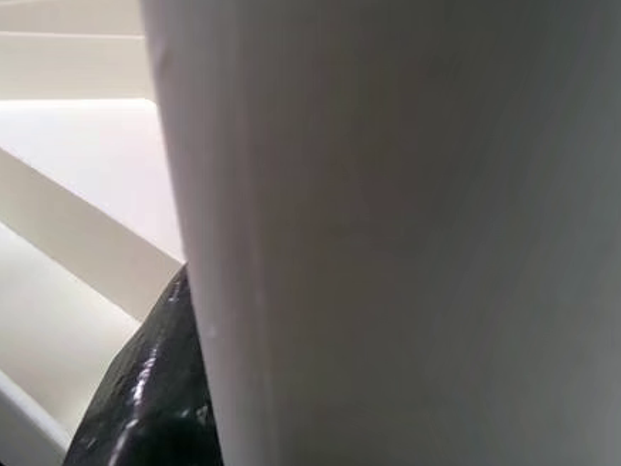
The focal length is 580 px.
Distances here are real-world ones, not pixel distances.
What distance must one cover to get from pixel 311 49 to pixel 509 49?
1.6 centimetres

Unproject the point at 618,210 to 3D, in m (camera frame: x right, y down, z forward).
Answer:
(0.028, -0.002, 0.051)

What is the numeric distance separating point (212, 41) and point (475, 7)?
0.022 m

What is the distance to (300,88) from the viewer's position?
0.047 m

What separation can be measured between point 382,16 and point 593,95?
0.061 feet

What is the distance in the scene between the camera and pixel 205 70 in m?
0.050

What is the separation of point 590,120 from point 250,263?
0.108 feet

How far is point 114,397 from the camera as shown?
0.206 feet

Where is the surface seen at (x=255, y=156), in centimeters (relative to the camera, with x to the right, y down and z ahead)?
(-0.5, -0.7, 5.1)

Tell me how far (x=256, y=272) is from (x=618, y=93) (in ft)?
0.117

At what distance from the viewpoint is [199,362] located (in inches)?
2.54

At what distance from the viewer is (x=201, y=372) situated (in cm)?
6.4

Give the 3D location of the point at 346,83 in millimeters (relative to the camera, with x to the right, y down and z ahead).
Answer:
(3, -12, 46)

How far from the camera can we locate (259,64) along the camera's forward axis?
4.7 cm

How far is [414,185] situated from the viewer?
0.050m

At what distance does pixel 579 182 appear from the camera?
4.9cm

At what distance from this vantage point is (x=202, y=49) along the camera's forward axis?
0.049m
